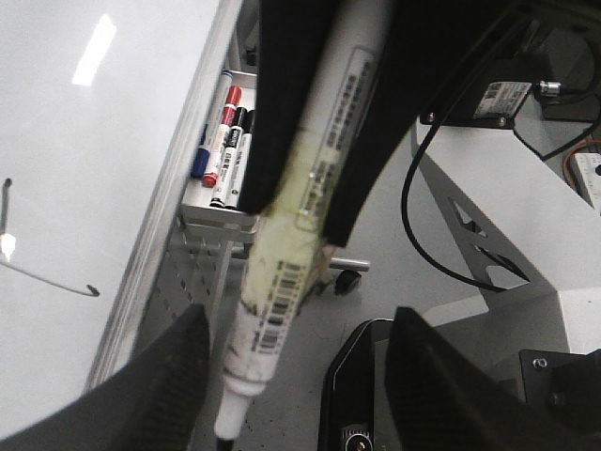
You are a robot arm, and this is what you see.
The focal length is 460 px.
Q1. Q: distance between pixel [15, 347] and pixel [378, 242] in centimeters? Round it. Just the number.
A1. 116

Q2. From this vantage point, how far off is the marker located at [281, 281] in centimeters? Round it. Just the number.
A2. 10

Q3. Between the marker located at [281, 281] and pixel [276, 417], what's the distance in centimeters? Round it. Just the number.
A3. 106

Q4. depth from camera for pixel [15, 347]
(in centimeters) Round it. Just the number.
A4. 22

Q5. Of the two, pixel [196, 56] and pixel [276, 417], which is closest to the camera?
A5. pixel [196, 56]

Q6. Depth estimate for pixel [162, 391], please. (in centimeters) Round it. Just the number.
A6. 8

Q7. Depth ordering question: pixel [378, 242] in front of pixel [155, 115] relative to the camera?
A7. Nope.

